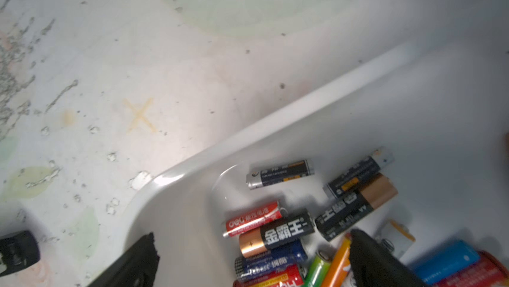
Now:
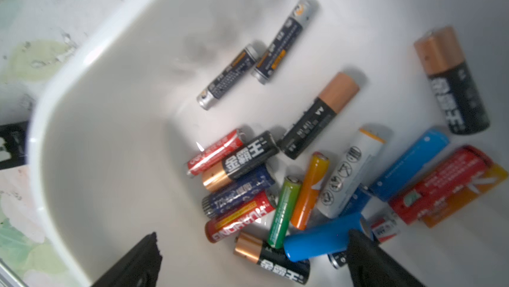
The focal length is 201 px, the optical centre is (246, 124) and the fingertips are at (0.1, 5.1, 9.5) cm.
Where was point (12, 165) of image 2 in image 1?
[8, 273]
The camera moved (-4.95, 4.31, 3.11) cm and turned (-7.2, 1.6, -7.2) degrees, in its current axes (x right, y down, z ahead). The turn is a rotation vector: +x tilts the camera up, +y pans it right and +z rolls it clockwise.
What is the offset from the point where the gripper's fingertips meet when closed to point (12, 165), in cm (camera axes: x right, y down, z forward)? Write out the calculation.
In image 1: (8, 273)
Lens distortion: small, but non-square pixels can throw off triangulation
Depth ~ 14.7 cm
Right of the camera ~ -17.3 cm
Down from the camera ~ 2.8 cm
From the fingertips = (right, down, depth) - fingertips = (-17.3, 2.8, 14.7) - (0.1, 5.1, 9.5) = (-17.4, -2.3, 5.2) cm
Would the fingertips close on that exact spot? no
